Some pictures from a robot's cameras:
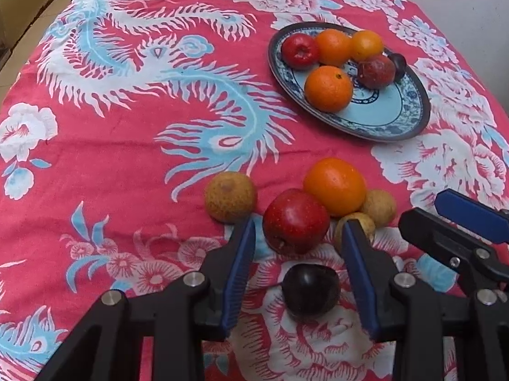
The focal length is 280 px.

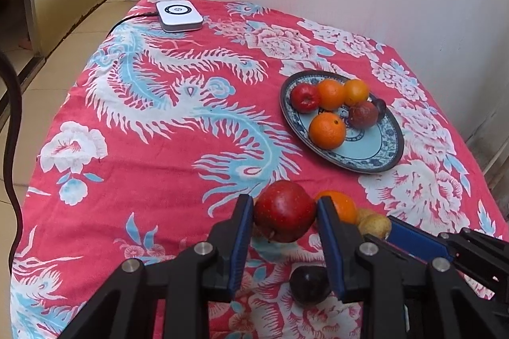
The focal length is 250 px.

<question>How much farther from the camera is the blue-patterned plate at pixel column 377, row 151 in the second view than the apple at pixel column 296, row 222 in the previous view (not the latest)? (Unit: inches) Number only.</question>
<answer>4.9</answer>
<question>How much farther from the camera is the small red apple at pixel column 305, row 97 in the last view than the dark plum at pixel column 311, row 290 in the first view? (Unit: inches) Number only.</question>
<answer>4.8</answer>
